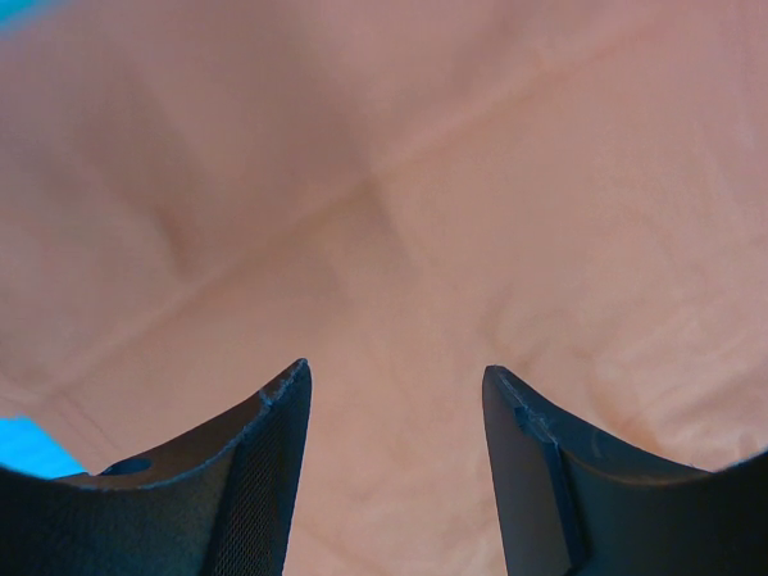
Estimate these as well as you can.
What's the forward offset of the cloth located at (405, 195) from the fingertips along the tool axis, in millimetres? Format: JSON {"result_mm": 79}
